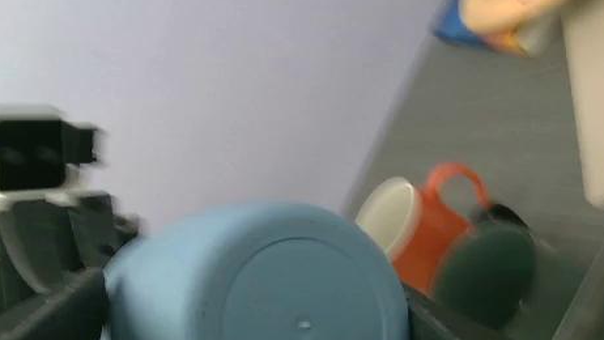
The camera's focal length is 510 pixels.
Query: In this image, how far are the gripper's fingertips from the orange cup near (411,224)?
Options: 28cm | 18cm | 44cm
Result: 28cm
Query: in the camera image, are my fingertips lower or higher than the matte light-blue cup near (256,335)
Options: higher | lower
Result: higher
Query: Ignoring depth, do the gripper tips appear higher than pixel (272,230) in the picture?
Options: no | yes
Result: no
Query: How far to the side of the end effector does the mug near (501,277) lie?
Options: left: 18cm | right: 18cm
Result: right: 18cm
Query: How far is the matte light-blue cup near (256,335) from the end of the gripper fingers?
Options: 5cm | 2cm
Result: 5cm
